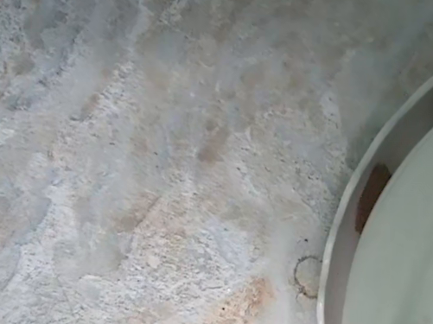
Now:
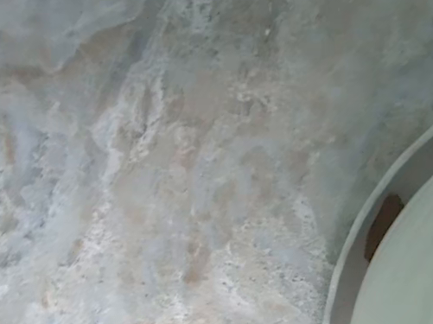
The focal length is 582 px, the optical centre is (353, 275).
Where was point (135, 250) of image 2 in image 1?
[152, 117]
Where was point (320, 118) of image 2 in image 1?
[362, 15]
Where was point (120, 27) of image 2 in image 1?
out of view
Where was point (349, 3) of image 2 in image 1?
out of view
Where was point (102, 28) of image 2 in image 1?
out of view
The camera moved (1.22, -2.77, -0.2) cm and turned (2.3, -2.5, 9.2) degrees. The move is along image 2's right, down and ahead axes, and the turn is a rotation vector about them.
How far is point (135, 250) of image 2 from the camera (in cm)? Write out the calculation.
In image 1: (152, 117)
Lens distortion: small, but non-square pixels can throw off triangulation
Depth by eye ≈ 24.4 cm
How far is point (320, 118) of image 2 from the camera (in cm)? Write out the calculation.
In image 1: (362, 15)
Lens distortion: small, but non-square pixels can throw off triangulation
Depth by eye ≈ 23.6 cm
